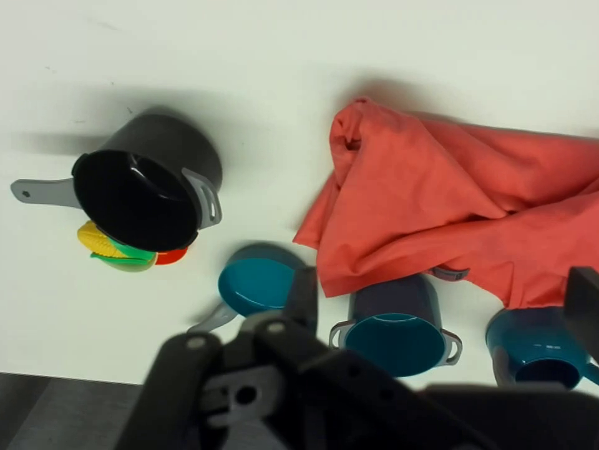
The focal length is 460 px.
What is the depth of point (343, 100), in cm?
42.7
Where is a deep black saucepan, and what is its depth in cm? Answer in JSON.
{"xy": [143, 185], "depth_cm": 46.7}
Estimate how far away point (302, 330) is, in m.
0.115
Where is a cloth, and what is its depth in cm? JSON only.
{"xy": [514, 205], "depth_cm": 43.2}
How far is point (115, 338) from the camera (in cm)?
68.6
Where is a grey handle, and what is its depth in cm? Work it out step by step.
Pixel: (35, 191)
Edges: (10, 186), (74, 193)
Size in pixels = sqrt((74 - 10)**2 + (193 - 186)**2) = 64 px
Physical size ~ 6.1 cm
Distance = focal length * physical size / size in pixels = 460 * 6.1 / 64 = 43.8 cm
